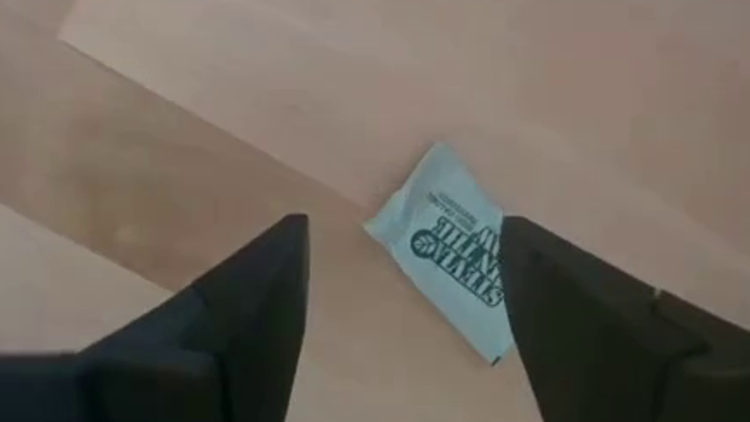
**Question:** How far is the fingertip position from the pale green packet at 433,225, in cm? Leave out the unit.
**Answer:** 6.0

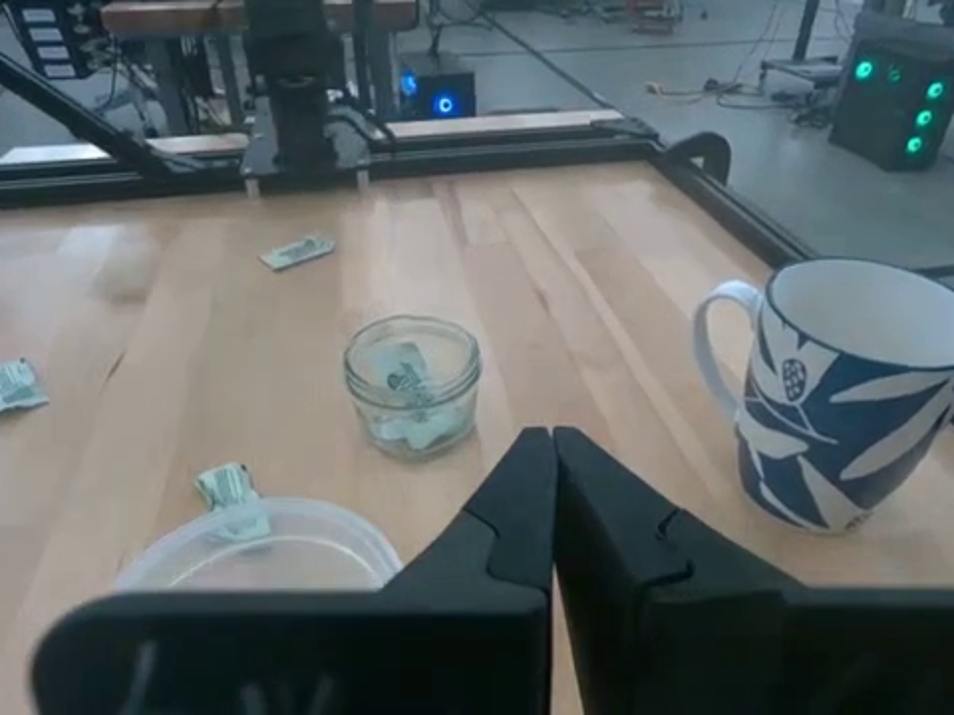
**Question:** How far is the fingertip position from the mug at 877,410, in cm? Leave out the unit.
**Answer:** 19.6

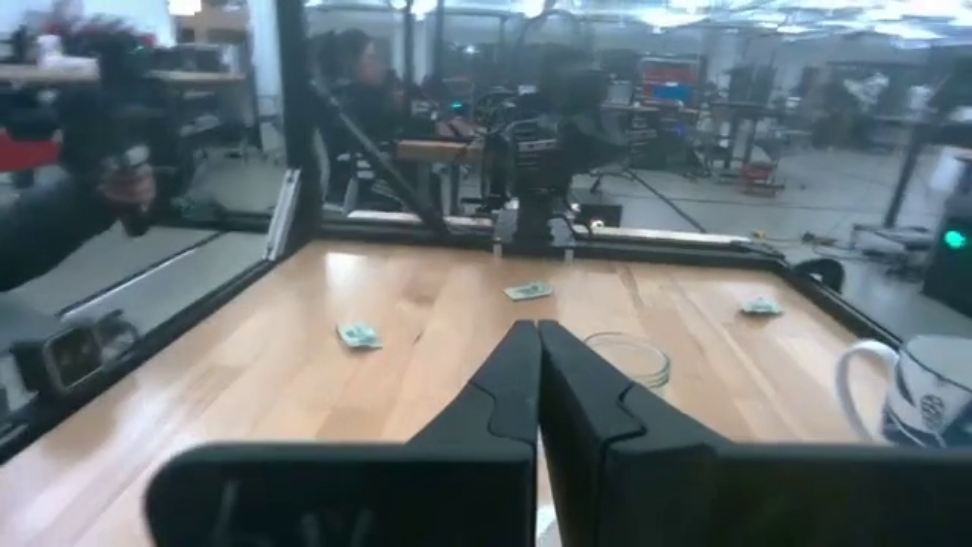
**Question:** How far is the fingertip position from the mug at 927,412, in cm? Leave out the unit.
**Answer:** 29.8

